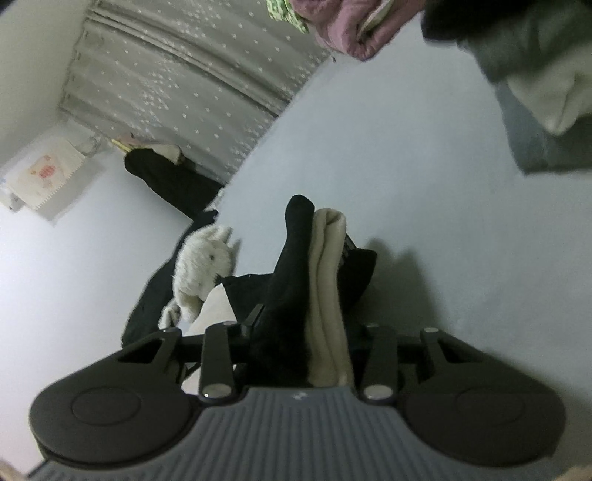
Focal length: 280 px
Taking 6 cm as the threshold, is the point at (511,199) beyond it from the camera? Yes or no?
yes
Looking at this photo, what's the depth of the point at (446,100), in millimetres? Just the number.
230
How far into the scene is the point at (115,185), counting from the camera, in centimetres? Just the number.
214.9
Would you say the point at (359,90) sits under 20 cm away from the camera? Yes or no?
no
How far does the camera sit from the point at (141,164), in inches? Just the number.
86.6
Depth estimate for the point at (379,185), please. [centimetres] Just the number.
27.1
